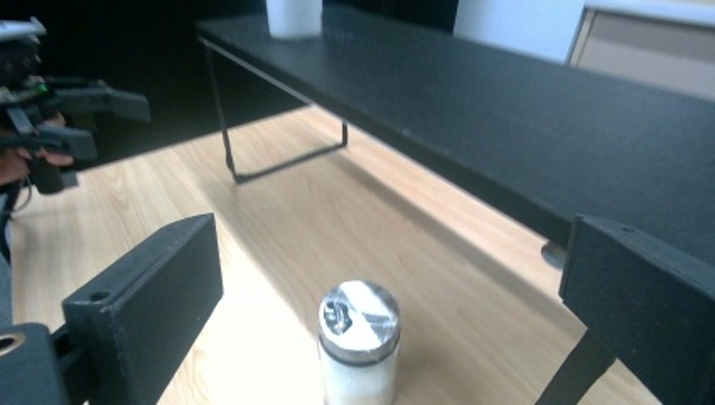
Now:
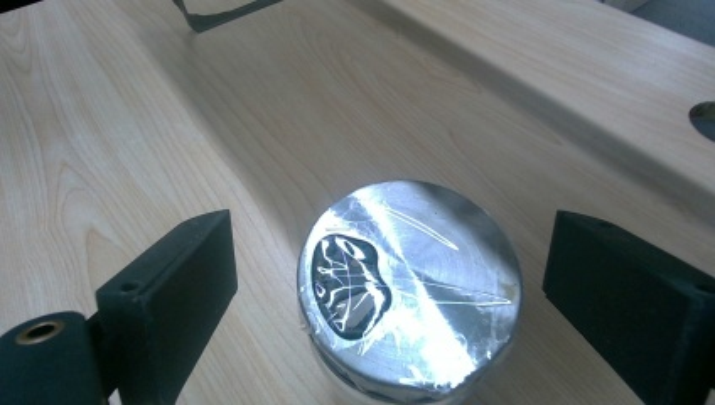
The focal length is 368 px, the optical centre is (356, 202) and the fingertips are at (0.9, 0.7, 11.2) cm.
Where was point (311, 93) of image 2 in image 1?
[314, 227]
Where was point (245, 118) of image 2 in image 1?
[271, 242]
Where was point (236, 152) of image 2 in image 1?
[266, 263]
